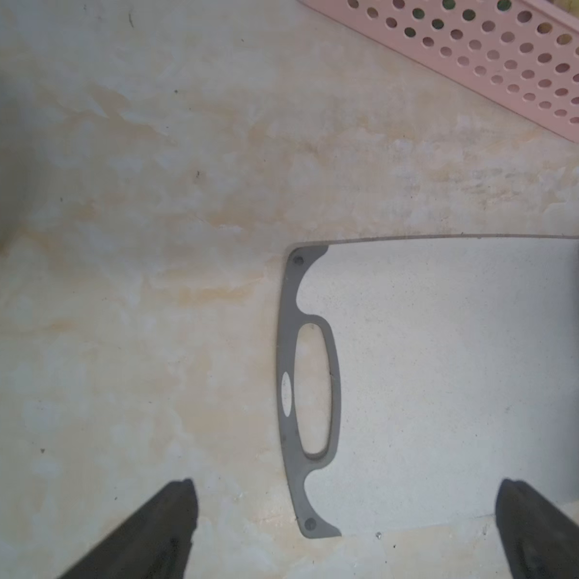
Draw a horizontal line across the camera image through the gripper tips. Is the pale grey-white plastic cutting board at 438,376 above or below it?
above
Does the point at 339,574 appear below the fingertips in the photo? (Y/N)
Y
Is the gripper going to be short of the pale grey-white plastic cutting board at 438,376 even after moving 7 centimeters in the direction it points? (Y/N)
Y
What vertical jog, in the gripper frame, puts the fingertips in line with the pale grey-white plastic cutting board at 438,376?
down by 7.6 centimeters
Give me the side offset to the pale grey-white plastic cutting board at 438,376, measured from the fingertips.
right by 8.3 centimeters
